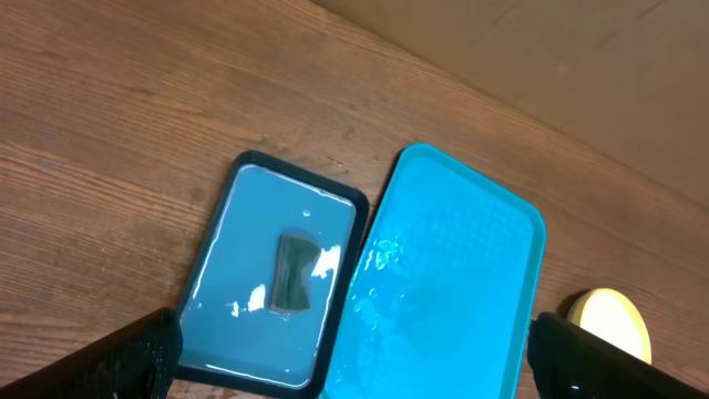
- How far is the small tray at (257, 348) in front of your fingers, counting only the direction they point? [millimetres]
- About 242 mm.
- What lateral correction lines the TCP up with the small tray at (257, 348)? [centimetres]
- Left 12.0 cm.
